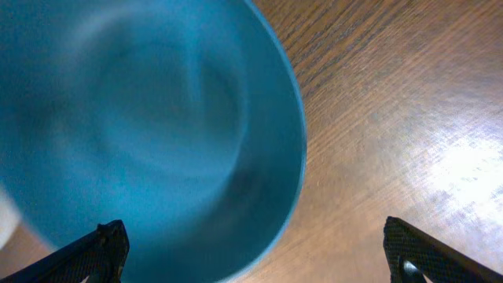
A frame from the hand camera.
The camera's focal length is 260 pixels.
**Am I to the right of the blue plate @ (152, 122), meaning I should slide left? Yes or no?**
yes

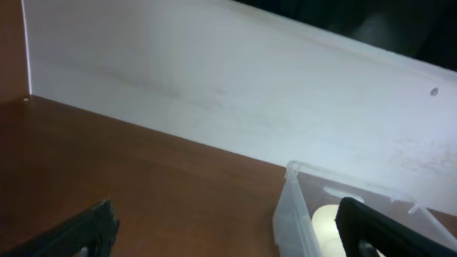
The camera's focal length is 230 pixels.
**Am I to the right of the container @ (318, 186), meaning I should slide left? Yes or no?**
no

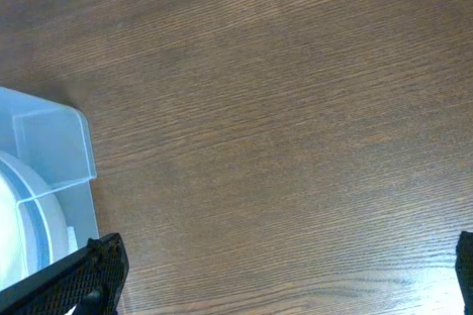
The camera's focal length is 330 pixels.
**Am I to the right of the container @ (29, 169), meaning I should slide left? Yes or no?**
yes

